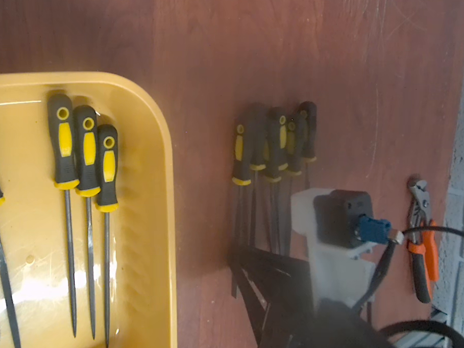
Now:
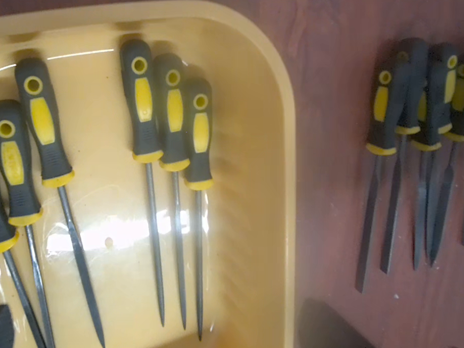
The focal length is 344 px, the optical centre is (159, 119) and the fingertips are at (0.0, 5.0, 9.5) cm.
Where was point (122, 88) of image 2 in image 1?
[48, 130]
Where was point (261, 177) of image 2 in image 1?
[156, 201]
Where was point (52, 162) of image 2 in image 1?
out of view
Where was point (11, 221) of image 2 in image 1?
out of view
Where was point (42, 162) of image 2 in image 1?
out of view
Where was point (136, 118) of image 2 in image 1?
[58, 154]
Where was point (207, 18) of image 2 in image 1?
[112, 84]
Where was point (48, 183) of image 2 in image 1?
out of view
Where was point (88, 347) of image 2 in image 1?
out of view
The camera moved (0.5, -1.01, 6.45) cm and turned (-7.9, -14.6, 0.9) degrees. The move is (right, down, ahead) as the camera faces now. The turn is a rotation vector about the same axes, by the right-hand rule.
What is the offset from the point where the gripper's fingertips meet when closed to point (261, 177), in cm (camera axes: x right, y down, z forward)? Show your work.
Same point in image 1: (156, 201)
Lens distortion: small, but non-square pixels can throw off triangulation
Estimated depth ≈ 17.5 cm
Right of the camera ≈ 5.2 cm
Down from the camera ≈ 2.8 cm
From the fingertips = (right, down, depth) - fingertips = (5.2, 2.8, 17.5) - (0.0, 5.0, 9.5) = (5.2, -2.2, 8.0) cm
Between the fingers? no
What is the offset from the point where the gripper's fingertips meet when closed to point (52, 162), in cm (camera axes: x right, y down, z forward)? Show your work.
Same point in image 1: out of view, so can't triangulate
Estimated depth ≈ 17.8 cm
Right of the camera = (x - centre x) · depth / focal length = (52 - 159) · 17.8 / 344 = -5.5 cm
Down from the camera = (y - centre y) · depth / focal length = (162 - 119) · 17.8 / 344 = 2.2 cm
From the fingertips = (right, down, depth) - fingertips = (-5.5, 2.2, 17.8) - (0.0, 5.0, 9.5) = (-5.5, -2.8, 8.3) cm
Between the fingers? no
